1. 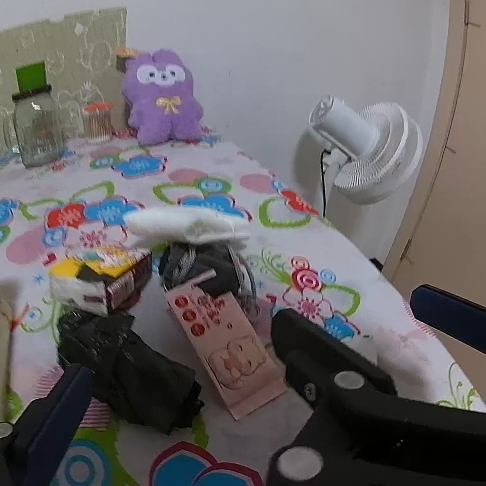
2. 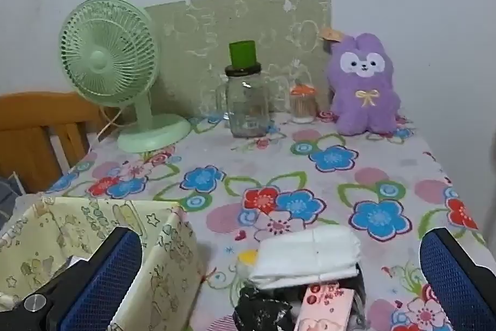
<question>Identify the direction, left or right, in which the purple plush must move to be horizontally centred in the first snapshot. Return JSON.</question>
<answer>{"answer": "right"}</answer>
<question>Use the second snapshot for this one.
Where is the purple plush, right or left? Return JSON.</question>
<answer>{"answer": "right"}</answer>
